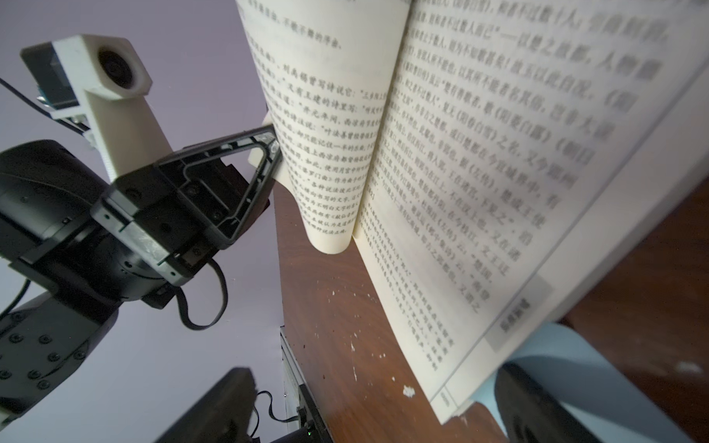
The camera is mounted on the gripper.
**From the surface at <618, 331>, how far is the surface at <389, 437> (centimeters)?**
17

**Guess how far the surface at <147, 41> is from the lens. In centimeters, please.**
49

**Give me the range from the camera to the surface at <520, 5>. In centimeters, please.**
7

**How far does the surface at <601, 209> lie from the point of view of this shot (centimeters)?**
6

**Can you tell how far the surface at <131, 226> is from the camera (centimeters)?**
17

